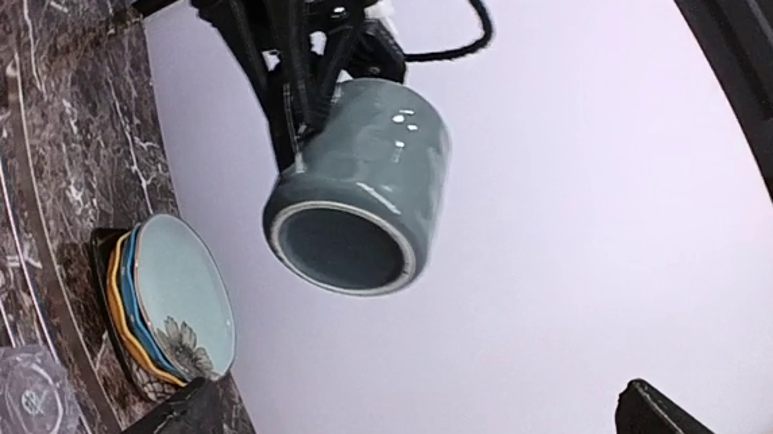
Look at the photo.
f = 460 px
Does a push to the left in the image carry the flower at [178, 338] away from or toward the dark grey mug? Answer: away from
With x increasing toward the image's left edge, which of the dark grey mug or the flower at [178, 338] has the larger x? Answer: the flower
If the robot must leave behind whichever item appears nearer the bottom of the photo, which of the flower at [178, 338] or the dark grey mug does it take? Answer: the dark grey mug
Cutting a taut straight cable from the camera to each object, which object, the flower at [178, 338] or the dark grey mug, gets the shorter cable? Answer: the dark grey mug
If a point cloud filter discards everything nearer than a cutoff distance, which of the flower at [178, 338] or the dark grey mug could survive while the other is cut? Answer: the flower
